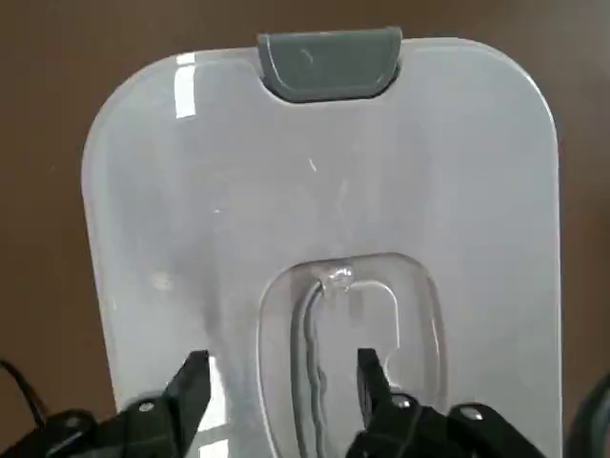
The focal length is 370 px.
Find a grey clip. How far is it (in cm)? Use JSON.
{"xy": [322, 66], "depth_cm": 16.5}
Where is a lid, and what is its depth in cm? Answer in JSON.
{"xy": [276, 234], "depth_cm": 17.6}
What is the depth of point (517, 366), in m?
0.198
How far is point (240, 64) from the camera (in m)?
0.164
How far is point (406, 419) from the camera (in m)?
0.094
